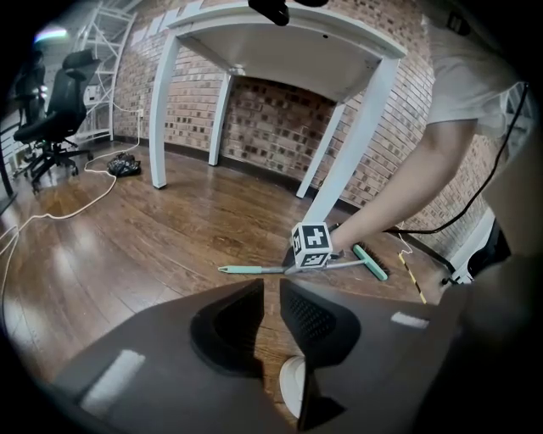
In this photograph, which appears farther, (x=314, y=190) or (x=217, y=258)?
(x=314, y=190)

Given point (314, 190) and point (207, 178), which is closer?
point (207, 178)

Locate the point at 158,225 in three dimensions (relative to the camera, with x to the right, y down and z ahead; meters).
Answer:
(-0.399, 0.031, 0.369)

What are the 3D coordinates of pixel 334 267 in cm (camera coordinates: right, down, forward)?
(25.7, 20.6, 46.2)

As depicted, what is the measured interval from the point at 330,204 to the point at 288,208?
14.16 inches

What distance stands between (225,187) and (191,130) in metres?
0.709

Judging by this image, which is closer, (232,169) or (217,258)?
(217,258)

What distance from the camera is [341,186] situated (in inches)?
13.84

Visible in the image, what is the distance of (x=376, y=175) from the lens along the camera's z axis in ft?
2.598

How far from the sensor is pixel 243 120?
783 millimetres

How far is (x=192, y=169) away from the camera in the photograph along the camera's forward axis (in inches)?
31.66

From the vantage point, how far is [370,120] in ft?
0.772

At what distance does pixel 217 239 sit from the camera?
417 millimetres

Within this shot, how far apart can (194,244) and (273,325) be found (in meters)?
0.326

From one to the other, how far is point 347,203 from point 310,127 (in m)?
0.648

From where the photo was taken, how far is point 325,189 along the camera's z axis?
0.375 m

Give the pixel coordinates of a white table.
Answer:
(279, 41)

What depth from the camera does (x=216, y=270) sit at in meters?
0.329
